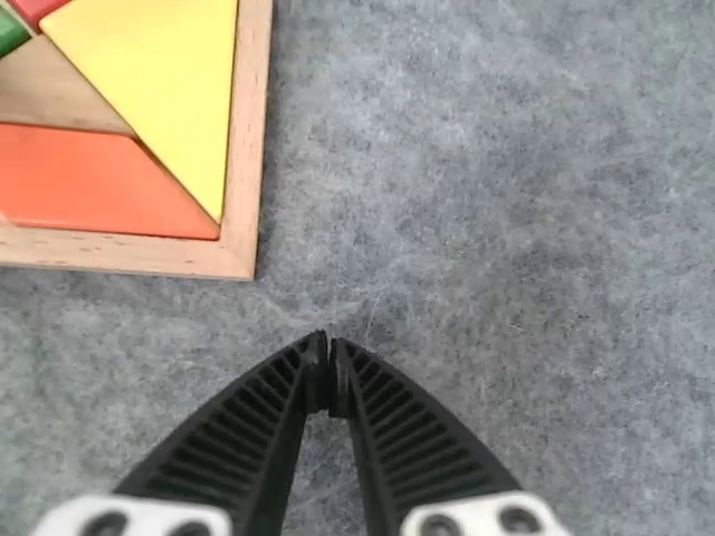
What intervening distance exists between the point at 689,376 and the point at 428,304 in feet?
0.287

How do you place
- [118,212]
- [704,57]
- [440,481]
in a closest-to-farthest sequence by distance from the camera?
[440,481] → [118,212] → [704,57]

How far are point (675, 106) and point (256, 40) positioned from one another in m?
0.139

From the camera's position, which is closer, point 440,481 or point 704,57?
point 440,481

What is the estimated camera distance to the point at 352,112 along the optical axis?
15.1 centimetres

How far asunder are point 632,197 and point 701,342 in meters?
0.051

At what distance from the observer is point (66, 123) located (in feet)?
0.431

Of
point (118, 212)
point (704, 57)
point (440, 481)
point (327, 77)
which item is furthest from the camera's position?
point (704, 57)

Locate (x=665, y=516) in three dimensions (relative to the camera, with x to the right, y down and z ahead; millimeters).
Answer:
(94, 76, 151)

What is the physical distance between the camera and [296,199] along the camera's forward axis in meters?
0.145

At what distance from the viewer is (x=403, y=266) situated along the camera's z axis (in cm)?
14.7

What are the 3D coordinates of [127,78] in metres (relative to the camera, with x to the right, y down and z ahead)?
(-0.060, -0.049, 0.137)

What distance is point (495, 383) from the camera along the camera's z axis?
0.483 ft

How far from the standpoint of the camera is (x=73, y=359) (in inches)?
5.07

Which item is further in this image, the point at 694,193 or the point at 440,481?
the point at 694,193

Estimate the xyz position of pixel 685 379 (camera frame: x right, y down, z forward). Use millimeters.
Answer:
(104, 37, 159)

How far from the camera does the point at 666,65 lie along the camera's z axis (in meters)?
0.174

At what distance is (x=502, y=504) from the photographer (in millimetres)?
75

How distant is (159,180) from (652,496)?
168mm

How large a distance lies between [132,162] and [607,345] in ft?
0.480

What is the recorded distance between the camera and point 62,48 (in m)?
0.134

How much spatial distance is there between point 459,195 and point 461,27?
5.5cm

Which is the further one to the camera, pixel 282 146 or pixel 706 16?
pixel 706 16
